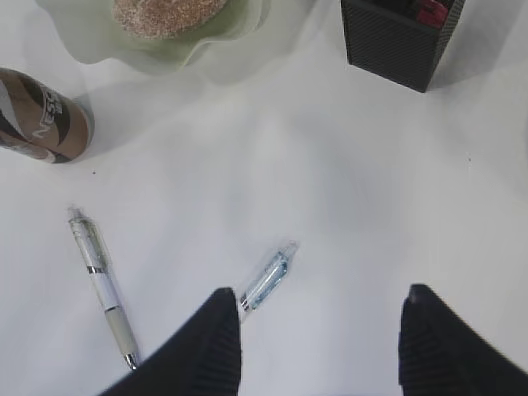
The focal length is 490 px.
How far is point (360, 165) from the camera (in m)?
0.407
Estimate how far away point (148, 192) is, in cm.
42.5
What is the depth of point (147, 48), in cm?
42.6
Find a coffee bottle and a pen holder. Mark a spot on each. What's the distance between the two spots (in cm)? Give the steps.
Coffee bottle: pixel (45, 126), depth: about 37.9 cm
Pen holder: pixel (390, 45), depth: about 35.7 cm
Gap in the image plane: about 26.7 cm
Depth gap = 37.9 - 35.7 = 2.2 cm
Distance = sqrt(gap in the image plane^2 + depth gap^2) = sqrt(26.7^2 + 2.2^2) = 26.8 cm
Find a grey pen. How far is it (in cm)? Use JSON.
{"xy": [85, 233], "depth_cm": 41.7}
